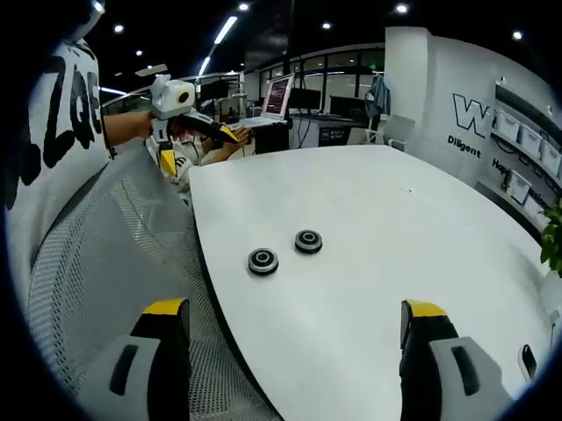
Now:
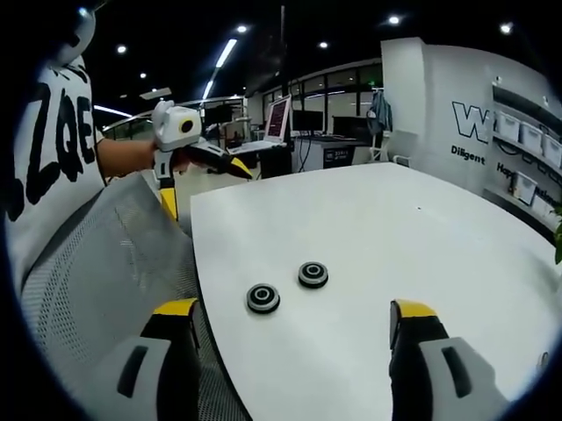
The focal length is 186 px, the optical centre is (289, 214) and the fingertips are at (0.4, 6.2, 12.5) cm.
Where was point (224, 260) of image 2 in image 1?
[225, 225]
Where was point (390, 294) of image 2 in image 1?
[384, 273]
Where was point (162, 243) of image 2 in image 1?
[166, 213]
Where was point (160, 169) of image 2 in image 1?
[158, 135]
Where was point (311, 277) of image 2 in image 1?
[306, 243]
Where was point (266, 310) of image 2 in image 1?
[265, 272]
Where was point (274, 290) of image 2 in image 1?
[273, 254]
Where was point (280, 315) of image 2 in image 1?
[279, 277]
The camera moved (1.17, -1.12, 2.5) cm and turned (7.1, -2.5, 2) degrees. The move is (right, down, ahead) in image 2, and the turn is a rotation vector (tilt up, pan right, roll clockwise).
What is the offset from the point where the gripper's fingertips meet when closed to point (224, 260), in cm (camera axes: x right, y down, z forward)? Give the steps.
Same point in image 1: (225, 225)
Lens distortion: too large to triangulate
Depth by eye ≈ 30.6 cm
Right of the camera ≈ -11.5 cm
Down from the camera ≈ 8.1 cm
From the fingertips = (right, down, depth) - fingertips = (-11.5, 8.1, 30.6) - (0.4, 6.2, 12.5) = (-11.9, 1.9, 18.1) cm
Would closing now pinch that exact spot? no
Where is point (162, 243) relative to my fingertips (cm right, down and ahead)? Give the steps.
Same point in image 1: (166, 213)
Lens distortion: too large to triangulate
Depth by eye ≈ 25.7 cm
Right of the camera ≈ -21.3 cm
Down from the camera ≈ 4.8 cm
From the fingertips = (right, down, depth) - fingertips = (-21.3, 4.8, 25.7) - (0.4, 6.2, 12.5) = (-21.7, -1.4, 13.2) cm
Would closing now pinch that exact spot? no
